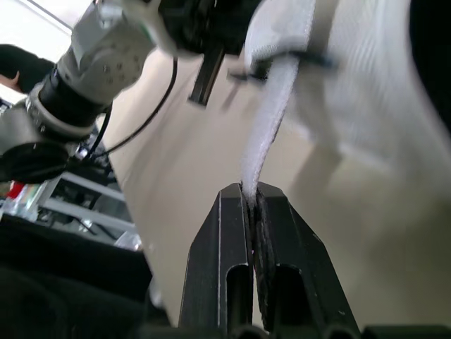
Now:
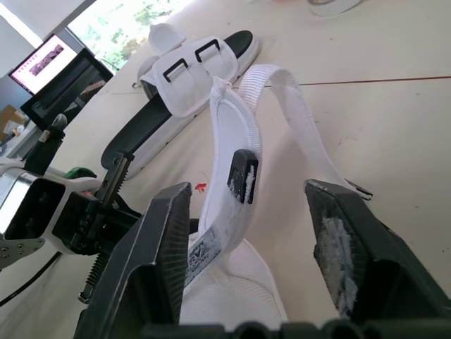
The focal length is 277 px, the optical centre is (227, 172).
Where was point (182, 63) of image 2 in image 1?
out of view
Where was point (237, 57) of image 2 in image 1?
out of view
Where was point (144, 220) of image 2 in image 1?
on the gripper
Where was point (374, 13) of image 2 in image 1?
out of view
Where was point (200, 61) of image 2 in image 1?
out of view
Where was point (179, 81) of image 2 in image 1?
out of view
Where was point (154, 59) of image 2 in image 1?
out of view
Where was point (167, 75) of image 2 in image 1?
out of view
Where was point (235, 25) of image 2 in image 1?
out of view
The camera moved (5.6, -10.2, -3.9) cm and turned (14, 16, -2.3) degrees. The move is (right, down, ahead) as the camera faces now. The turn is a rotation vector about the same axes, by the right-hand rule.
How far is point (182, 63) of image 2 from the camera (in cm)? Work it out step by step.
In image 1: out of view, so can't triangulate
Depth by eye ≈ 32.5 cm
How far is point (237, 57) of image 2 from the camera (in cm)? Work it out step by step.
In image 1: out of view, so can't triangulate
Depth by eye ≈ 34.1 cm
